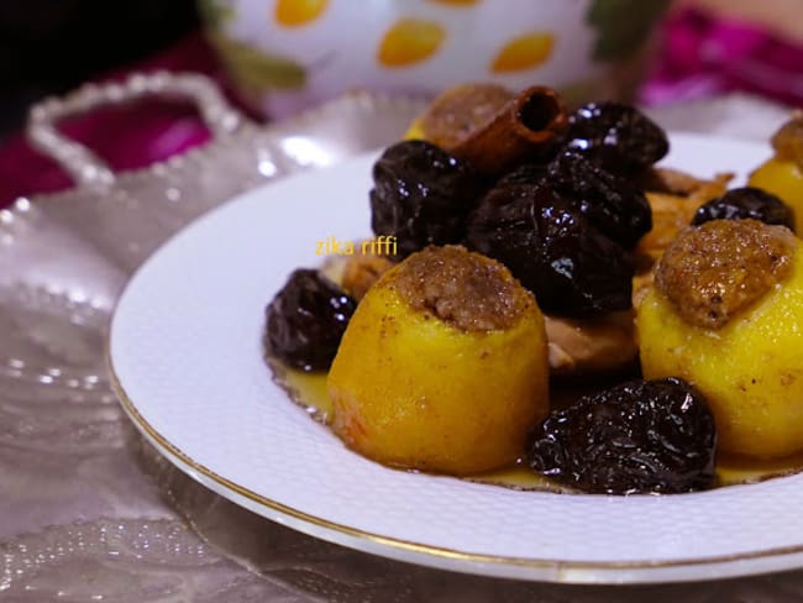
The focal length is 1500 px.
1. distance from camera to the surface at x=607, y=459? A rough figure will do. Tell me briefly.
Somewhere near 0.35 m.
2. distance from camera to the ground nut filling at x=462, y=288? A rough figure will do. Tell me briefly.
Somewhere near 0.36 m.
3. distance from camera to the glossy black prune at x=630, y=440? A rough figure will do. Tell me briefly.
Somewhere near 0.36 m.
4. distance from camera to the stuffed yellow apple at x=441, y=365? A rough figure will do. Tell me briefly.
Somewhere near 0.35 m.
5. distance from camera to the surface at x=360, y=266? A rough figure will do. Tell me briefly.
Somewhere near 0.44 m.
